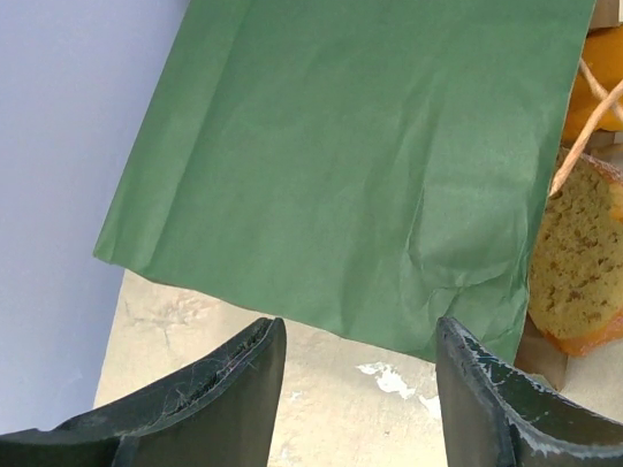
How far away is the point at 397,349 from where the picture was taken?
0.626 ft

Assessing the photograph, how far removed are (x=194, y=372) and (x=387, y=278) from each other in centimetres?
11.5

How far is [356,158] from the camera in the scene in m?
0.233

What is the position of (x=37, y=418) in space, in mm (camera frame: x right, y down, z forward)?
(-244, 167, 479)

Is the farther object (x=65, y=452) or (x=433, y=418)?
(x=433, y=418)

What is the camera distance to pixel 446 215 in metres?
0.194

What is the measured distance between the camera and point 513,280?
17.6 cm

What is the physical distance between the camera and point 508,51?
0.663 feet

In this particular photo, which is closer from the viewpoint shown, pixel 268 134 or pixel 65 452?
pixel 65 452

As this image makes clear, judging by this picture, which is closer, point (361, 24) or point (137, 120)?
point (361, 24)

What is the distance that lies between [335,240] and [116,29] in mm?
443

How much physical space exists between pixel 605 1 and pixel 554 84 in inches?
2.96

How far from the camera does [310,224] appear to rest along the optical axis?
23.7 centimetres

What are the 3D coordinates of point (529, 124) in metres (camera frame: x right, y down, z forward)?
(0.085, -0.043, 0.185)

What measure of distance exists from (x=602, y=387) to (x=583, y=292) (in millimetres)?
57

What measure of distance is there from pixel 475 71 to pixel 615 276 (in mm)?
116

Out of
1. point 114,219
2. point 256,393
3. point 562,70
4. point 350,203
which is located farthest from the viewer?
point 114,219

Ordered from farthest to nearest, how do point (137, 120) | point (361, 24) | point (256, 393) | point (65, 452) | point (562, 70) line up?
point (137, 120) → point (361, 24) → point (562, 70) → point (256, 393) → point (65, 452)

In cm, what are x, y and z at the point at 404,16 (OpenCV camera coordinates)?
(4.7, -10.8, 24.5)

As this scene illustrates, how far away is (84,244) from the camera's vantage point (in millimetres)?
516

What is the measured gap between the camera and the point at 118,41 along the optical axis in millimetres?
551

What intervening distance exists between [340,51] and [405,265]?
129 millimetres

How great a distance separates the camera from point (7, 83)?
46.7 cm
